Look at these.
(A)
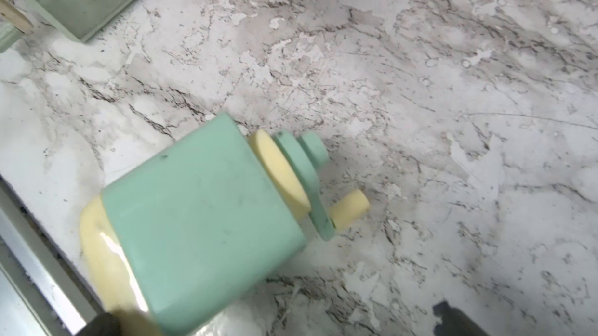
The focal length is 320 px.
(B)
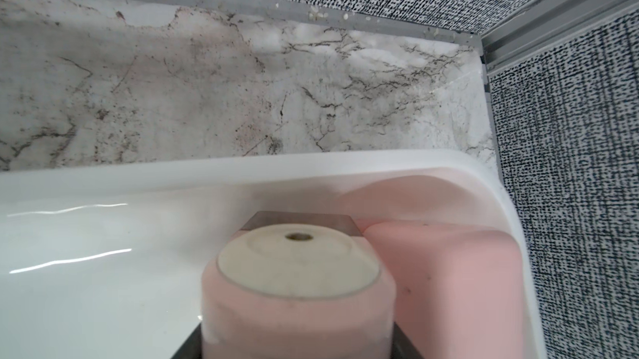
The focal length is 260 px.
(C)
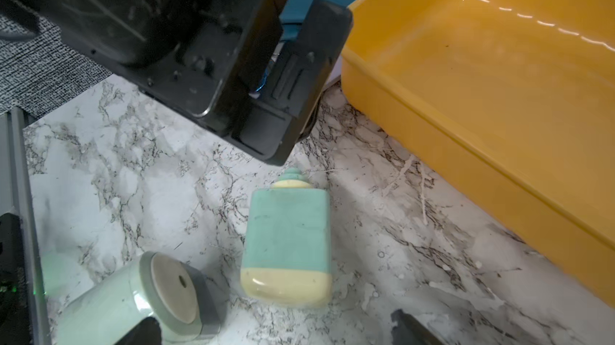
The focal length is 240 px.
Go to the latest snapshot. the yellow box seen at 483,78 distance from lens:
10.6 in.
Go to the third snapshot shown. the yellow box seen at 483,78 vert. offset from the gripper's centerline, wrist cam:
Up 2.9 in.
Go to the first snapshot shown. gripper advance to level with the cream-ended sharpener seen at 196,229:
0.6 in.
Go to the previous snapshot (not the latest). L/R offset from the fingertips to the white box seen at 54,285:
Left 4.3 in.
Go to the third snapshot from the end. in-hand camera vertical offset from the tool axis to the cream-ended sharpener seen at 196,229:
Up 0.9 in.
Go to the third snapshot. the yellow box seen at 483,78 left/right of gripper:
Right.
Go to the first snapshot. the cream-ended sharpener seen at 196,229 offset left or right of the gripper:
Left 1.0 in.
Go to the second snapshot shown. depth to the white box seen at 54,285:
4.6 in.
